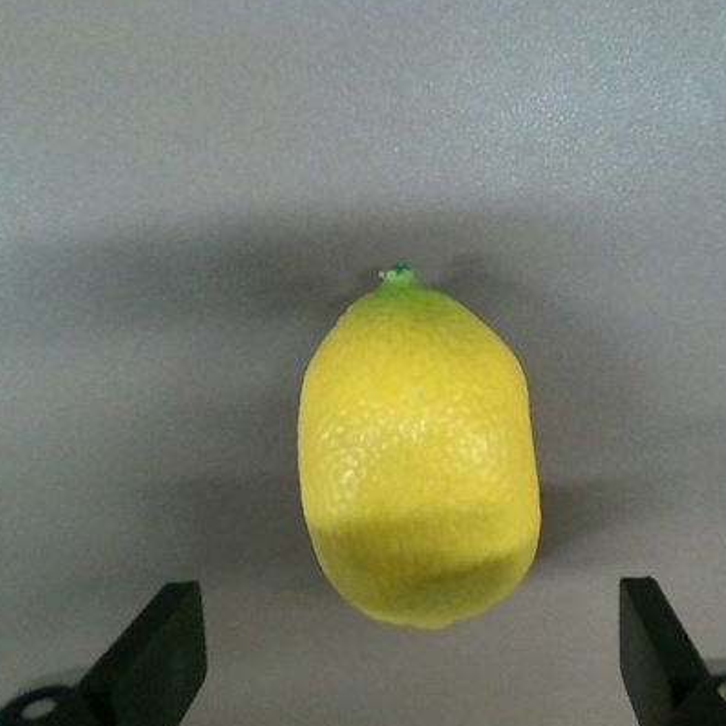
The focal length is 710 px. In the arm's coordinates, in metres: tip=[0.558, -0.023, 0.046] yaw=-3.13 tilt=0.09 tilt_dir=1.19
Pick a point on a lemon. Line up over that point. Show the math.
Lemon: pixel (421, 494)
Spot straight below the gripper: (412, 589)
Gap right in the image ≈ 0.002 m
Gap up in the image ≈ 0.027 m
Image right, in the arm's axes = (cos(yaw), sin(yaw)) = (cos(-3.13), sin(-3.13)) = (-1.000, -0.012)
Image up, in the arm's axes = (-sin(yaw), cos(yaw)) = (0.012, -1.000)
Move = gap right · image right + gap up · image up = 0.002 · (-1.000, -0.012) + 0.027 · (0.012, -1.000) = (-0.002, -0.027) m
Goal = tip + move = (0.558, -0.023) + (-0.002, -0.027) = (0.556, -0.050) m
Distance to move = √((-0.002)² + (-0.027)²) = 0.027 m
Lined up before the move (within 0.02 m)? 0.027 ≥ 0.02, so no
